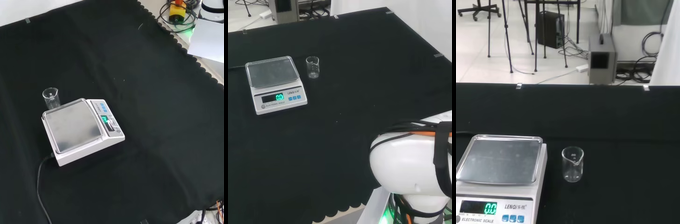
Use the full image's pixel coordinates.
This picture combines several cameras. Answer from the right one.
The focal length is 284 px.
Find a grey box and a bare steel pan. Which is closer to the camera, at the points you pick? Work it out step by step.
Grey box: at (602, 58), depth: about 232.8 cm
Bare steel pan: at (499, 158), depth: about 67.7 cm
Comparison: 67.7 < 232.8
Closer to the camera: bare steel pan
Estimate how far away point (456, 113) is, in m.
0.958
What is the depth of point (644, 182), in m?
0.715
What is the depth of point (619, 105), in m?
1.009
